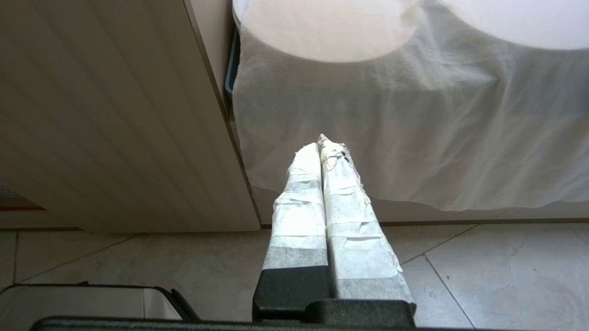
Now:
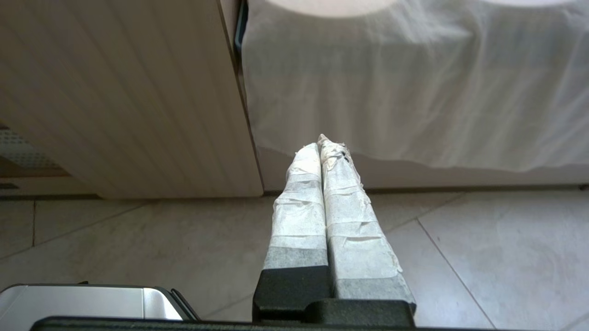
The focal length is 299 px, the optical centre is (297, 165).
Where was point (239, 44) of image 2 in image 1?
[230, 89]
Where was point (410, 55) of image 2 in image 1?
[424, 102]
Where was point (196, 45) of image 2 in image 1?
[180, 95]
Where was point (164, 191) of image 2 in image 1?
[153, 226]
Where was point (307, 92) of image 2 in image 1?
[307, 138]
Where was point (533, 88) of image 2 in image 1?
[560, 133]
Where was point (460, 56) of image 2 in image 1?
[480, 101]
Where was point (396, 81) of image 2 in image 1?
[407, 127]
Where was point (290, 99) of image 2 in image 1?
[288, 146]
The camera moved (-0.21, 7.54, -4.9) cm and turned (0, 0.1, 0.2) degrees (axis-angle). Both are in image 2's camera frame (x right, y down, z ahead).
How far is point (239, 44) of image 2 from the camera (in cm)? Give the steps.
Match in image 1: (230, 89)
Lens distortion: small
With the camera's turn undone = (230, 89) rotated by (0, -0.1, -0.2) degrees = (229, 89)
Parallax in y = 89 - 44 = 45 px
Pixels from centre = 89 - 165 = -76 px
Depth = (focal length * move down - pixels from centre * move ahead) / parallax = (299 * 7.54 - (-76) * (-4.9)) / 45 = (2254.46 - 372.4) / 45 = 1882.06 / 45 = 41.8 cm
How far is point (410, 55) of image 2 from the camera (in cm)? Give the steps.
Match in image 1: (424, 102)
Lens distortion: small
With the camera's turn undone = (424, 102) rotated by (0, -0.1, -0.2) degrees = (423, 102)
Parallax in y = 102 - 55 = 47 px
Pixels from centre = 102 - 165 = -63 px
Depth = (focal length * move down - pixels from centre * move ahead) / parallax = (299 * 7.54 - (-63) * (-4.9)) / 47 = (2254.46 - 308.7) / 47 = 1945.76 / 47 = 41.4 cm
